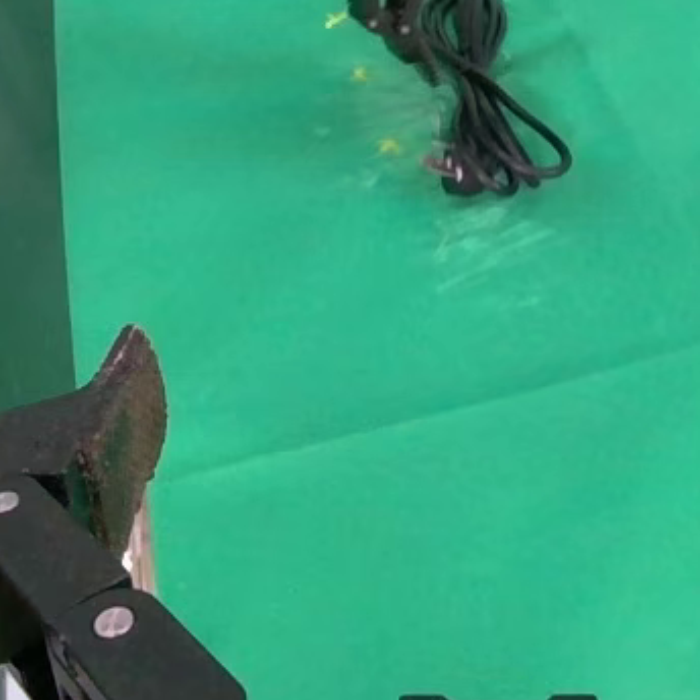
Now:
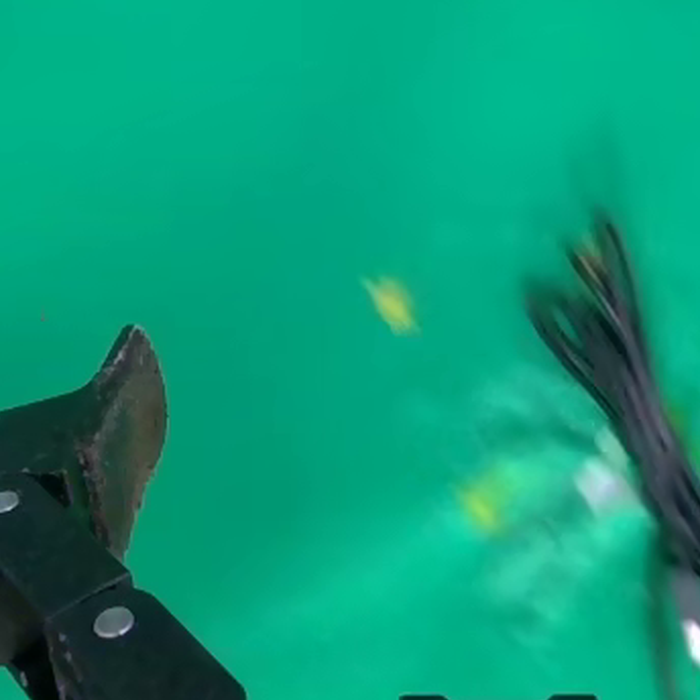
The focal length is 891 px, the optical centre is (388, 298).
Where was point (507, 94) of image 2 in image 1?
[670, 623]
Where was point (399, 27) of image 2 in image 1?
[581, 563]
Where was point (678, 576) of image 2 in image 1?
out of view
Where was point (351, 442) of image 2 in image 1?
out of view
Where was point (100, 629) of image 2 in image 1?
on the gripper
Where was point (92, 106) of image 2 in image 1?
[348, 622]
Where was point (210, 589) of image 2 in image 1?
out of view
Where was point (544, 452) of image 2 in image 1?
out of view
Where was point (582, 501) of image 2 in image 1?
out of view
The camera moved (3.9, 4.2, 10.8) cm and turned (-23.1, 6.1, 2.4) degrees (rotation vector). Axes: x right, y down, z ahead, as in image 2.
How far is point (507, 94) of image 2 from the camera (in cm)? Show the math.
Same point in image 1: (670, 623)
Lens distortion: small
Without the rotation = (670, 623) rotated by (23.1, -6.1, -2.4) degrees = (560, 238)
Parallax in y = 238 - 94 = 144 px
Pixels from centre = 238 - 298 = -60 px
Depth = (focal length × move down - pixels from centre × move ahead) / parallax = (891 × 4.2 - (-60) × 10.8) / 144 = (3742.2 - (-648)) / 144 = 4390.2 / 144 = 30.5 cm
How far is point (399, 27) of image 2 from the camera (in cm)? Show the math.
Same point in image 1: (581, 563)
Lens distortion: small
Without the rotation = (581, 563) rotated by (23.1, -6.1, -2.4) degrees = (481, 188)
Parallax in y = 188 - 27 = 161 px
Pixels from centre = 188 - 298 = -110 px
Depth = (focal length × move down - pixels from centre × move ahead) / parallax = (891 × 4.2 - (-110) × 10.8) / 161 = (3742.2 - (-1188)) / 161 = 4930.2 / 161 = 30.6 cm
